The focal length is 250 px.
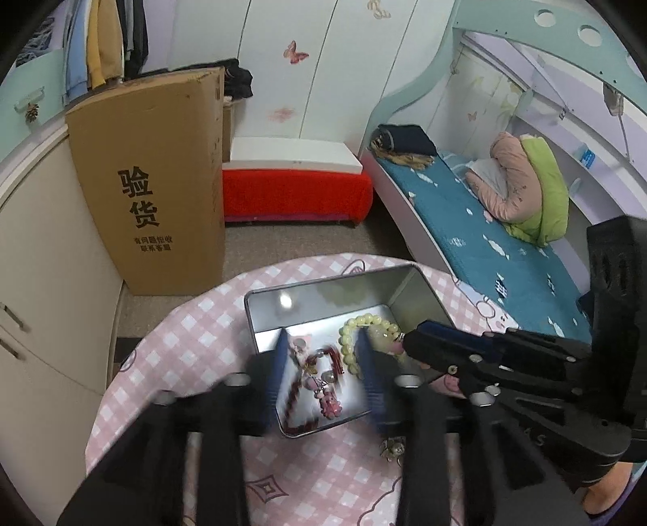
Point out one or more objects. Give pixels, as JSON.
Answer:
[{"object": "glossy dark-red bead string", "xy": [292, 402]}]

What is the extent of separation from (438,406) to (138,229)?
35.44 inches

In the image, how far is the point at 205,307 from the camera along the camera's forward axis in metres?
0.21

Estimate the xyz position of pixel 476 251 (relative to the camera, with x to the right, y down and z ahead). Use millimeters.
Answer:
(616, -81, 885)

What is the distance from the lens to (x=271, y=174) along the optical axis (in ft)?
3.41

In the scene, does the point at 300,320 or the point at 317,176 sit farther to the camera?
the point at 317,176

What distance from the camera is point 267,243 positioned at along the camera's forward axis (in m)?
1.25

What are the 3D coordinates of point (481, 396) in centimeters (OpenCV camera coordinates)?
(5.7, 4.5, 6.9)

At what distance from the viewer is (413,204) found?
1.02 meters

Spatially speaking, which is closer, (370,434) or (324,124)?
(370,434)

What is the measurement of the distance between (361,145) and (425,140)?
0.40m

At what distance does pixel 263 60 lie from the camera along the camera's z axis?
2.860 ft

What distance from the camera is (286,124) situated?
1.20m

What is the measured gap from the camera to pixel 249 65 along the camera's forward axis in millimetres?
875

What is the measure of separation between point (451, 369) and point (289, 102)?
1.39m

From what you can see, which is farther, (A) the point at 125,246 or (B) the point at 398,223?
(B) the point at 398,223

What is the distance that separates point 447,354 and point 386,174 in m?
1.21

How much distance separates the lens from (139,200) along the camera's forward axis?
582 mm
